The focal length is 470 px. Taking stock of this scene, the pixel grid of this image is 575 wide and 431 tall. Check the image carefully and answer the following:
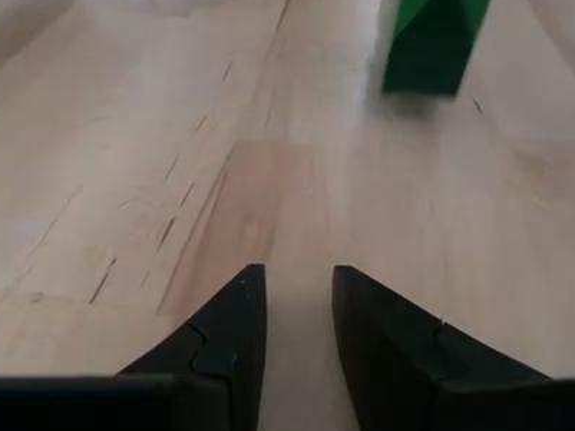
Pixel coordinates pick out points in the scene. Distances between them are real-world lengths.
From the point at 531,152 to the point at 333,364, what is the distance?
11.0 cm

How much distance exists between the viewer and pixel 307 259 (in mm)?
126

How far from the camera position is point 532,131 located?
6.88 inches

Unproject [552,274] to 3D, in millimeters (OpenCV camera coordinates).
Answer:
(70, 16, 127)

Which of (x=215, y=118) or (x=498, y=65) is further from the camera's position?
(x=498, y=65)

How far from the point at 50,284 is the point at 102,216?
0.081ft

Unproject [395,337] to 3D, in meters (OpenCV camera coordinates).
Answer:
(0.016, 0.018, 0.071)

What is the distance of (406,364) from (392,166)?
0.321ft

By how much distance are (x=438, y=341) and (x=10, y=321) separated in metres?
0.097

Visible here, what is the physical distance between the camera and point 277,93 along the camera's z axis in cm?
18.5

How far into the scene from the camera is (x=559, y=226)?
0.459 feet

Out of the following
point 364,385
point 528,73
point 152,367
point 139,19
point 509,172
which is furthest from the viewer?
point 139,19

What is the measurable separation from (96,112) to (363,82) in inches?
4.24

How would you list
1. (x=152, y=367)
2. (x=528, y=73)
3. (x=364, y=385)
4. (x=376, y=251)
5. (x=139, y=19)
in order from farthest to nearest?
(x=139, y=19), (x=528, y=73), (x=376, y=251), (x=364, y=385), (x=152, y=367)

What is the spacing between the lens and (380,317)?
0.078m

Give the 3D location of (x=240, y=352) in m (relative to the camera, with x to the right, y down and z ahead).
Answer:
(-0.007, 0.020, 0.067)

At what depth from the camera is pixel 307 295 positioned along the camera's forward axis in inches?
4.66

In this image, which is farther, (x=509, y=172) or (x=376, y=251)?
(x=509, y=172)

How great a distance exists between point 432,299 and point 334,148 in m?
0.064

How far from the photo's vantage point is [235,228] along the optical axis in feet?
0.435

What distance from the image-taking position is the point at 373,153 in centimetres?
16.0

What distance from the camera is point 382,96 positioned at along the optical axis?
18.7 cm

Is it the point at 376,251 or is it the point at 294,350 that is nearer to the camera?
the point at 294,350
